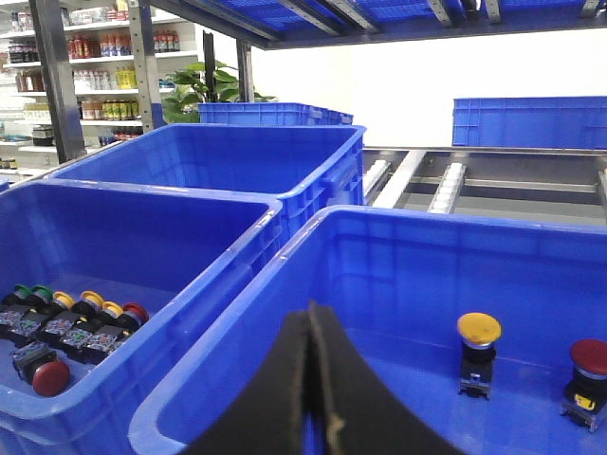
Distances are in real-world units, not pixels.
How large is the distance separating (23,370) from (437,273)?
0.472 metres

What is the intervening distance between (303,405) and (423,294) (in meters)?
0.450

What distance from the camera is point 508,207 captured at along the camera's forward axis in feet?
3.342

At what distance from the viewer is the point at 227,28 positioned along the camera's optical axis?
1928 mm

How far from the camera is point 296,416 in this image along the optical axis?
71 millimetres

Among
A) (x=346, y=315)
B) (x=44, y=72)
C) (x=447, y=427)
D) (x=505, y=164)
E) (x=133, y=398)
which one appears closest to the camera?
(x=133, y=398)

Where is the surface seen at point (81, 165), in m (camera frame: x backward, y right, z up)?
(-0.762, -0.356, 0.083)

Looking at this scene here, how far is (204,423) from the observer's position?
1.038ft

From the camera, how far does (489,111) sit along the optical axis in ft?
4.610

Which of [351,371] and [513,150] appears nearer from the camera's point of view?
[351,371]

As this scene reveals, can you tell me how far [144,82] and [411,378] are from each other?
143.7cm

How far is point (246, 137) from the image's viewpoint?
89.6 centimetres

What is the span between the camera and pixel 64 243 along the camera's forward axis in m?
0.721

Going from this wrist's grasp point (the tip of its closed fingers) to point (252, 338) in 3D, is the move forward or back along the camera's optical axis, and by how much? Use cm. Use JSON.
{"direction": "forward", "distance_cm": 25.4}

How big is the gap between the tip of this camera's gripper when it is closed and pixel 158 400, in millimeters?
201

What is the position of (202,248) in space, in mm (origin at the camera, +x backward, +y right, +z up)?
(-609, -128, -42)

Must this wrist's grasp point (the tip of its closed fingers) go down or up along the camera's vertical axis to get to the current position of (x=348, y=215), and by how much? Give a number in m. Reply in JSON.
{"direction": "up", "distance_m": 0.033}

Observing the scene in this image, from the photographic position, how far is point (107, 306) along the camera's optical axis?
0.616 m

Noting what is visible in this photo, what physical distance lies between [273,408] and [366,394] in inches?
0.60

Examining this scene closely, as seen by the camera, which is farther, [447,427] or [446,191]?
[446,191]

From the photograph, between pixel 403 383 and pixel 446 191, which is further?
pixel 446 191

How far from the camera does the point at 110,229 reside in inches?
26.25

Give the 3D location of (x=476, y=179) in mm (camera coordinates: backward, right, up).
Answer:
(-1106, 414, 88)

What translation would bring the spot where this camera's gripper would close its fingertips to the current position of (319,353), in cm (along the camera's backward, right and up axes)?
(2.5, 0.1, 0.5)

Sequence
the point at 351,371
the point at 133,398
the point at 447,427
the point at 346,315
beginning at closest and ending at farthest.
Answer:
the point at 351,371 → the point at 133,398 → the point at 447,427 → the point at 346,315

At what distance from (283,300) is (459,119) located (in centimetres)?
120.6

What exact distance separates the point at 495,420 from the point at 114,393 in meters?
0.335
